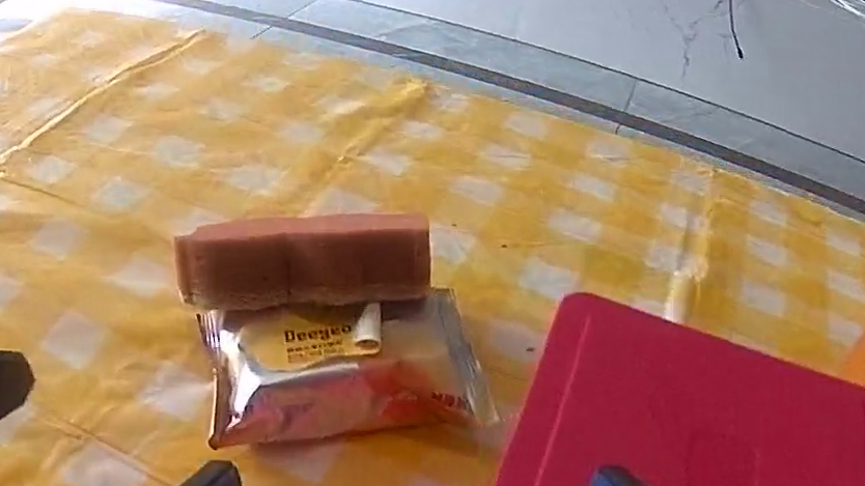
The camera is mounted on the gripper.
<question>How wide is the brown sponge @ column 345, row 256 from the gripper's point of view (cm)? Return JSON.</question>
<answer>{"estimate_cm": 3.9}</answer>
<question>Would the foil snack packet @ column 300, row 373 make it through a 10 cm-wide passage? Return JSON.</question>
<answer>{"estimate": true}</answer>
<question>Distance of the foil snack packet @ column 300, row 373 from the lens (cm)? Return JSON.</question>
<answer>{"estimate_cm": 32.1}</answer>
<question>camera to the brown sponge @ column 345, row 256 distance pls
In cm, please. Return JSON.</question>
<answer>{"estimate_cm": 34.3}</answer>
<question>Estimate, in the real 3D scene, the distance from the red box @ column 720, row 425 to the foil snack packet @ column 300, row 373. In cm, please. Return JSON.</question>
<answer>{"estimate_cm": 17.4}</answer>
